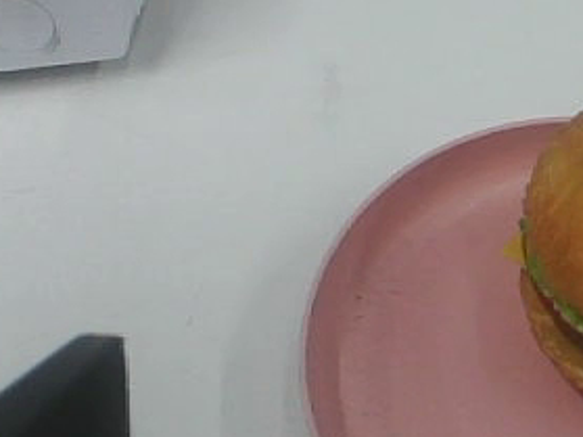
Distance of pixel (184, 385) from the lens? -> 42.0 cm
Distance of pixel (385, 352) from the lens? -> 40.0 cm
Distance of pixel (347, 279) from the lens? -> 41.2 cm
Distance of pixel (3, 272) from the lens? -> 47.8 cm
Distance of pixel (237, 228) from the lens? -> 46.7 cm
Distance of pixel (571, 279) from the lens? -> 32.3 cm
